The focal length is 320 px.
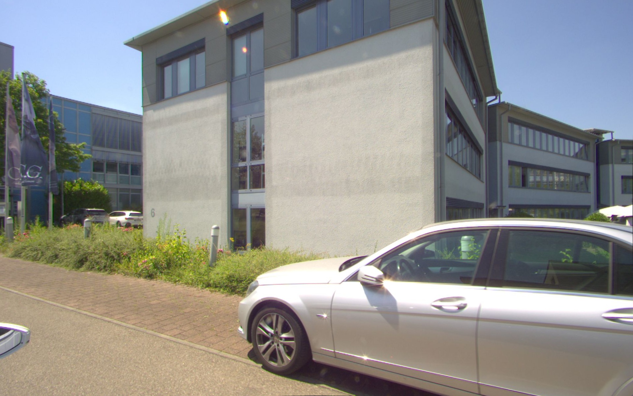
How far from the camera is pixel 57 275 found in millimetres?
7210

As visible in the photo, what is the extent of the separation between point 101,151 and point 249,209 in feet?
96.8

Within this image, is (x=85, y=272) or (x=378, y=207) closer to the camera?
(x=85, y=272)

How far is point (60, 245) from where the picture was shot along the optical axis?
9.12m

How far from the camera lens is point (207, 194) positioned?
511 inches

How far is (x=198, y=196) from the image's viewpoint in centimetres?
1331

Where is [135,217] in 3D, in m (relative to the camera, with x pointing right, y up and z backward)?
(-14.42, -1.00, -25.77)

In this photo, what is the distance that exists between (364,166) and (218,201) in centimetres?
626

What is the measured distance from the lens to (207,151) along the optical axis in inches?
514

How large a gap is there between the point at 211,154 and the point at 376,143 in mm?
6930

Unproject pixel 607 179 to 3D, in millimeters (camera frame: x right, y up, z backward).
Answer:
(32412, 2611, -36115)

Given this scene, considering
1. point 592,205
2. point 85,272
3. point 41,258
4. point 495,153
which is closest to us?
point 85,272

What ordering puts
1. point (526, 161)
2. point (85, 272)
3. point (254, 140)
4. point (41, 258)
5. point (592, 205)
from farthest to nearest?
point (592, 205) → point (526, 161) → point (254, 140) → point (41, 258) → point (85, 272)

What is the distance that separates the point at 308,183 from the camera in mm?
10442

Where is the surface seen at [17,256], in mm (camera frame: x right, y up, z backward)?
(-9047, -1515, -9784)

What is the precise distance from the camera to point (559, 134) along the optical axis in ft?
96.8

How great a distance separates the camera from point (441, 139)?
8.63m

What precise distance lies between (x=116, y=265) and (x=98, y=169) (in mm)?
31664

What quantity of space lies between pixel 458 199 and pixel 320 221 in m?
5.11

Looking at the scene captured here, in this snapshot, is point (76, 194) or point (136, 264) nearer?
point (136, 264)

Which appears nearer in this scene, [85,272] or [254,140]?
[85,272]

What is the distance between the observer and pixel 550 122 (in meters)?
27.7

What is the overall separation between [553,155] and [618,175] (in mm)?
14538
